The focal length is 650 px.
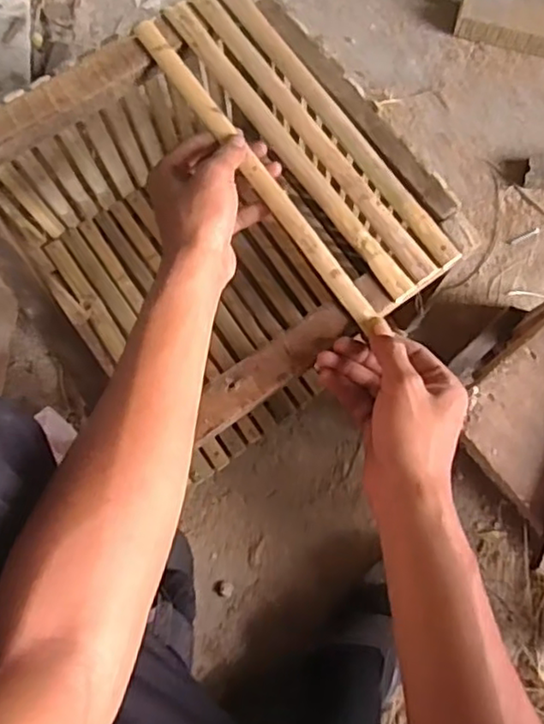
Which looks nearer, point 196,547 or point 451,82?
point 196,547

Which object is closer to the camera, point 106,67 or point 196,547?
point 106,67

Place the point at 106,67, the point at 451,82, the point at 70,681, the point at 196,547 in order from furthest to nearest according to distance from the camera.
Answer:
the point at 451,82
the point at 196,547
the point at 106,67
the point at 70,681

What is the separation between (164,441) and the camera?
0.393 metres

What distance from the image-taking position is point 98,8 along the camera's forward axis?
0.832 meters

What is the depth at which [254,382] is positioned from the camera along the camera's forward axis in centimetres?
47.2

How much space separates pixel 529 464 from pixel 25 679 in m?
0.382

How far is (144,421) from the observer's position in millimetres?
387

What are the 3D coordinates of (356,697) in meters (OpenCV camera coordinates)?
(0.078, 0.302, 0.601)

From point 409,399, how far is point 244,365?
12.5cm

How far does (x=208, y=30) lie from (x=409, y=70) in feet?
1.278

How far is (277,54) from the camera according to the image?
0.527 metres

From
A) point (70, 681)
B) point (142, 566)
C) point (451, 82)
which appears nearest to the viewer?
point (70, 681)

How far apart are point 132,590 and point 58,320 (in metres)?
0.218

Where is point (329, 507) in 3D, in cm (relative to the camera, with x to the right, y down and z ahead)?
(6.3, 15.7, 71.1)

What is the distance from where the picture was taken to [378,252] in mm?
485

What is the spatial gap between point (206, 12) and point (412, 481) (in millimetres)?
415

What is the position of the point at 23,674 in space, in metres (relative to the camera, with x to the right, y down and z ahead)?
(-0.110, 0.138, 0.298)

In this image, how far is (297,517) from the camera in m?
0.715

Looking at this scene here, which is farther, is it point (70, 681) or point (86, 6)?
point (86, 6)

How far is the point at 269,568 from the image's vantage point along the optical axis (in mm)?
702

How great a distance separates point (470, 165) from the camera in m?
0.796
